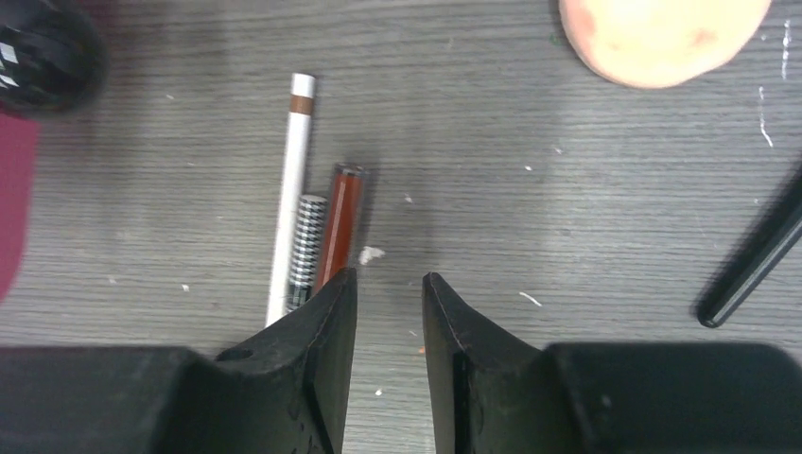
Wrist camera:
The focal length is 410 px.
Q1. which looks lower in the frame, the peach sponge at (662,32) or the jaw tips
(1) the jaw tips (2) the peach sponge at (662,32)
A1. 1

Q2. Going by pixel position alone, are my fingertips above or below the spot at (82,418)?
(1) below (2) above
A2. 2

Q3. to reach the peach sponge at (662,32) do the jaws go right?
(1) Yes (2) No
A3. 1

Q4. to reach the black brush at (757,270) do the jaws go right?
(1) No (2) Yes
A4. 2

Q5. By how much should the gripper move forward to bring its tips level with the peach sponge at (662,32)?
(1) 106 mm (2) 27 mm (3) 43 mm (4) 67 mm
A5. 3

